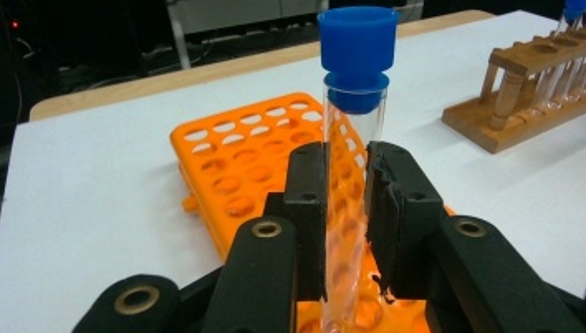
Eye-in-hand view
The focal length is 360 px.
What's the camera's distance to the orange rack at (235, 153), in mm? Approximately 258 millimetres.
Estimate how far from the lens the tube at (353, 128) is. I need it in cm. Approximately 7.1 centimetres.
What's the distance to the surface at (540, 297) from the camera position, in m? Approximately 0.052 metres.
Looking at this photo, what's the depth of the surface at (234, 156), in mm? Approximately 256 millimetres.
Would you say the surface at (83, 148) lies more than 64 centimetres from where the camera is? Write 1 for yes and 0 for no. 0
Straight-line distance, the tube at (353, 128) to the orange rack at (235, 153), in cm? Approximately 19.4 centimetres.
